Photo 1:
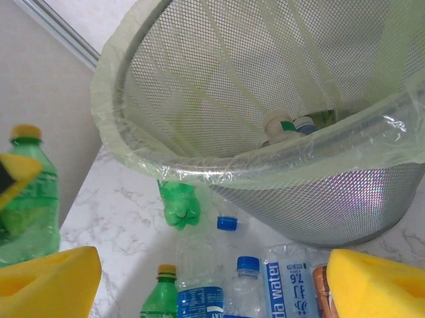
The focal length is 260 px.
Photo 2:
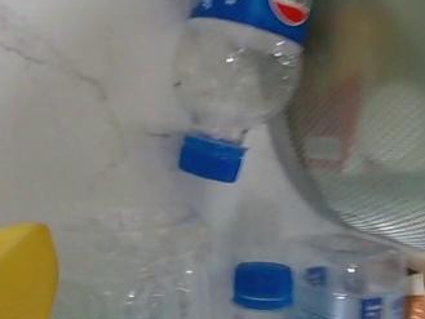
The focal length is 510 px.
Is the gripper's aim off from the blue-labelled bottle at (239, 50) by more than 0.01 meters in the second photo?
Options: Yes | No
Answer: Yes
